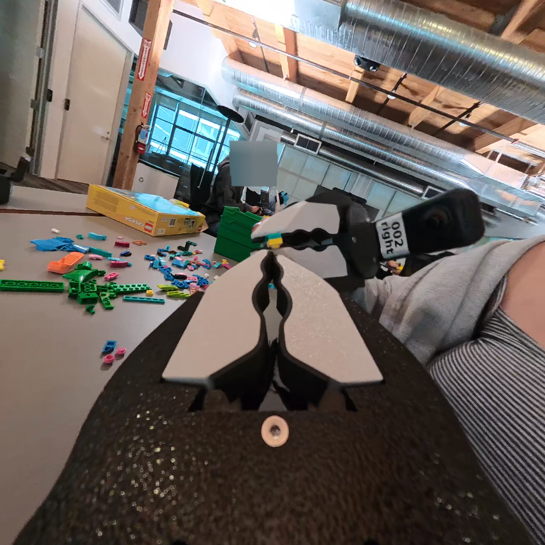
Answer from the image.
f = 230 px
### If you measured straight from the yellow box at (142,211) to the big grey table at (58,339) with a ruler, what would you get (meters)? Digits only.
0.424

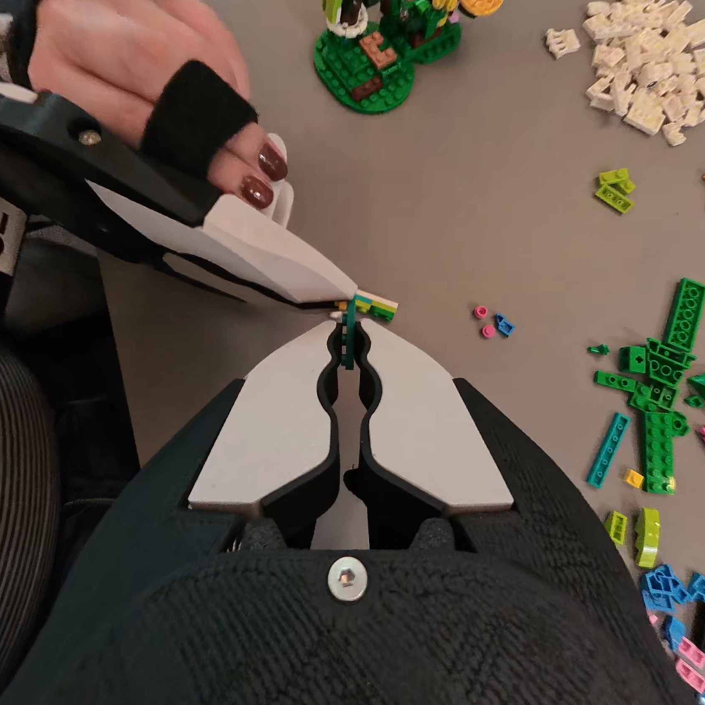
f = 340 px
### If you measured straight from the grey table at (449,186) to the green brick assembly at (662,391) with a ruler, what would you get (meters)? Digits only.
0.190

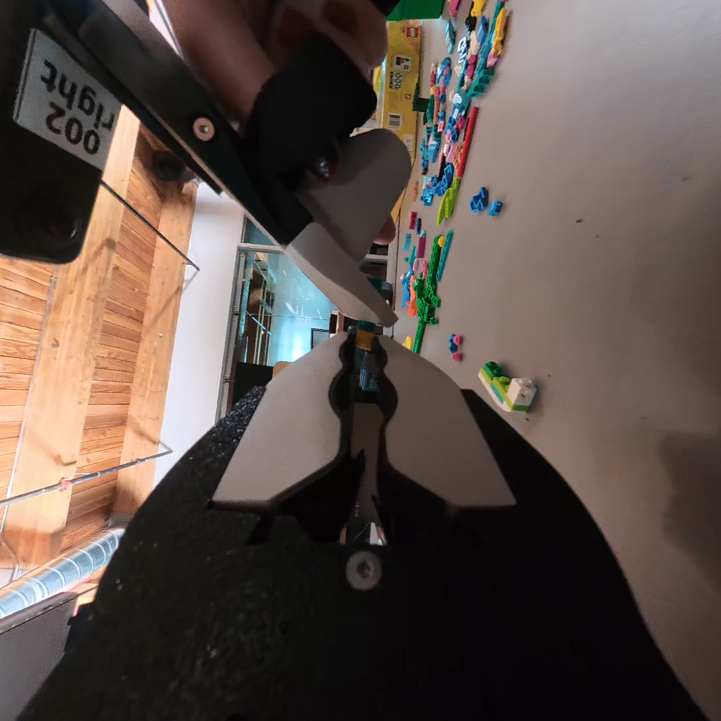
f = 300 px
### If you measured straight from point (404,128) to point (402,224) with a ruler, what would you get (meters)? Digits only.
0.148

